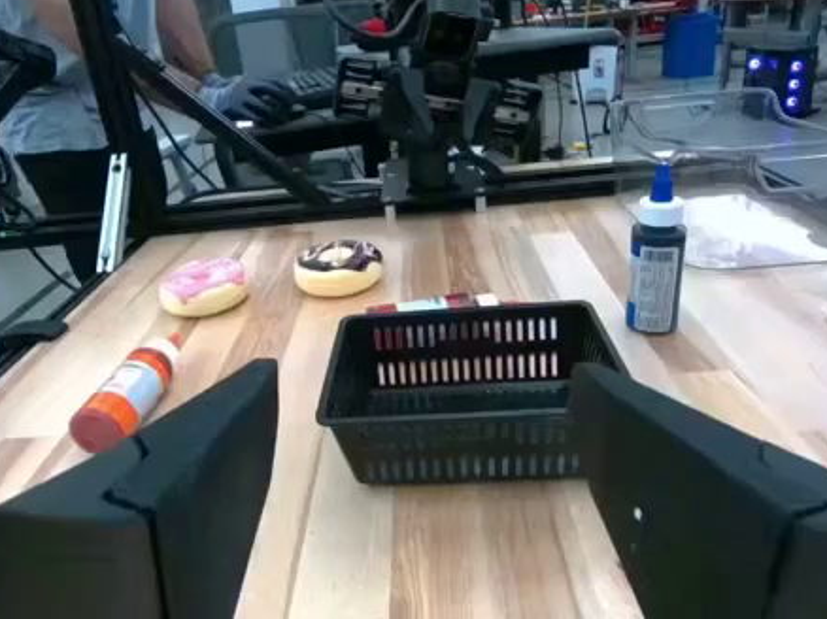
1. Does dragging the pink-frosted donut rightward take it away from the middle of the image?
no
2. For someone facing the lens head-on, which arm, right or left, could reach the pink-frosted donut without crossing their body?
right
